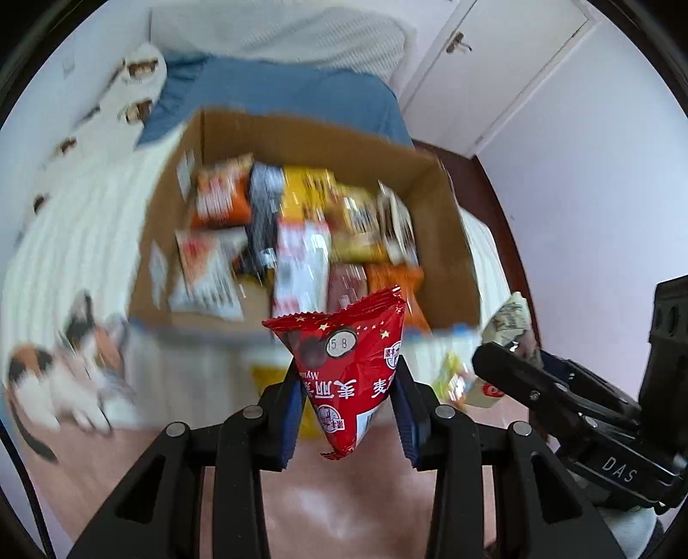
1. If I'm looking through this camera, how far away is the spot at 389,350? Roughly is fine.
Around 10 centimeters
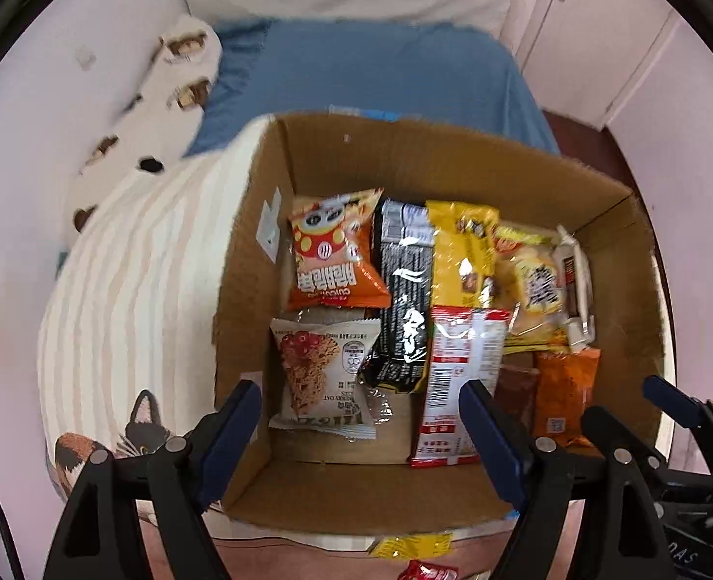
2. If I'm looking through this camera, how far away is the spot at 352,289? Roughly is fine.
Around 22 centimeters
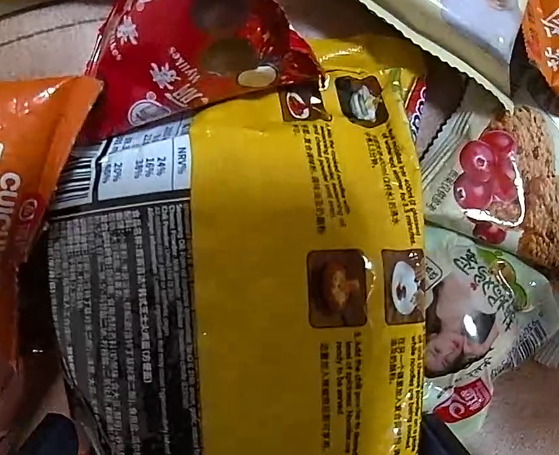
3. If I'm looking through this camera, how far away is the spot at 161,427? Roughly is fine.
Around 8 centimeters
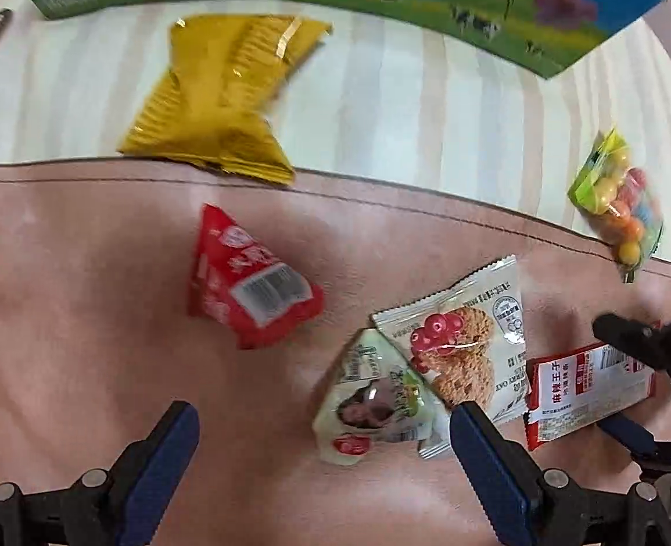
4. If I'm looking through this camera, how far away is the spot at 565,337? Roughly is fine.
Around 19 centimeters
